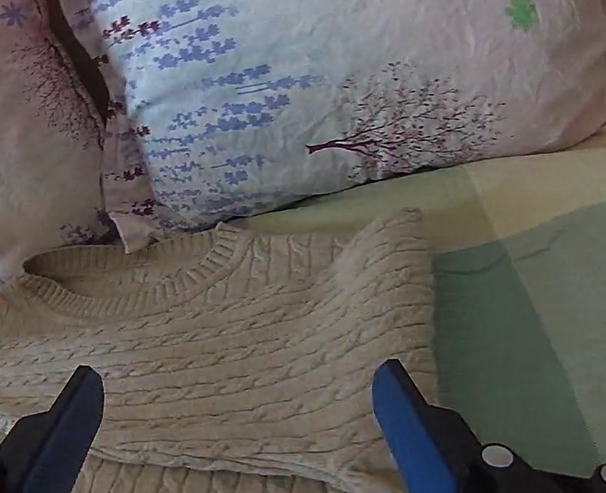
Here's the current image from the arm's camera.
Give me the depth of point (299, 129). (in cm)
30.0 centimeters
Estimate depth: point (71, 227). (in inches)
13.8 inches
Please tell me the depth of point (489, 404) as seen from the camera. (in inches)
7.2 inches
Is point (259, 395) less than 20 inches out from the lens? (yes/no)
yes
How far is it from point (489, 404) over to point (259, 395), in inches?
4.5 inches
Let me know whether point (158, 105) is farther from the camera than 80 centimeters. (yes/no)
no
